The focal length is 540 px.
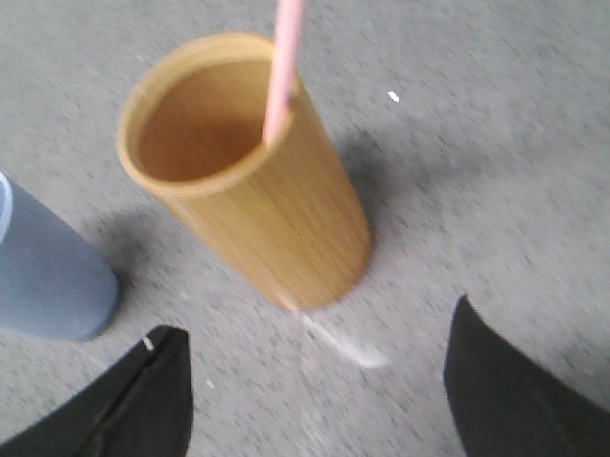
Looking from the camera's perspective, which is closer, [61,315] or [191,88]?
[191,88]

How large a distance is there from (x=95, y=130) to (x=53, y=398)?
0.221m

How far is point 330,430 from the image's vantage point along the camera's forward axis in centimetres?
27.7

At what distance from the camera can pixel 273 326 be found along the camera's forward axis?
314mm

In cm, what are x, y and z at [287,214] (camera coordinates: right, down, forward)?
(-0.7, -0.6, 22.5)

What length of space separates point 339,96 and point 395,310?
0.165 m

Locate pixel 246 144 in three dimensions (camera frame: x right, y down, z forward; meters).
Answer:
(-0.031, -0.044, 0.285)

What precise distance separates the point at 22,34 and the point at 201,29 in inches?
9.18

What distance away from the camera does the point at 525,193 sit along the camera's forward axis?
0.300 meters

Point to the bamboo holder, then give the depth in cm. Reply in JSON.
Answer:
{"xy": [244, 167], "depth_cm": 20.1}

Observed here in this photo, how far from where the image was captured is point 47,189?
0.441 meters

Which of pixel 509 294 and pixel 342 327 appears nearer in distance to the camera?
pixel 509 294

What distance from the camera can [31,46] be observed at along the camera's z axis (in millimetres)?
554

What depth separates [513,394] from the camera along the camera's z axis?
0.083m

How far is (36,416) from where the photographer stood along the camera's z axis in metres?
0.343

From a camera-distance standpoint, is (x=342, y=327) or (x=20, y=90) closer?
(x=342, y=327)

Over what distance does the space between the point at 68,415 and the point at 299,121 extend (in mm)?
148

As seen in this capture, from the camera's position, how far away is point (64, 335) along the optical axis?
33.7 centimetres

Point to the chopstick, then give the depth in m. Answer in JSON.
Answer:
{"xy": [287, 43], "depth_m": 0.181}
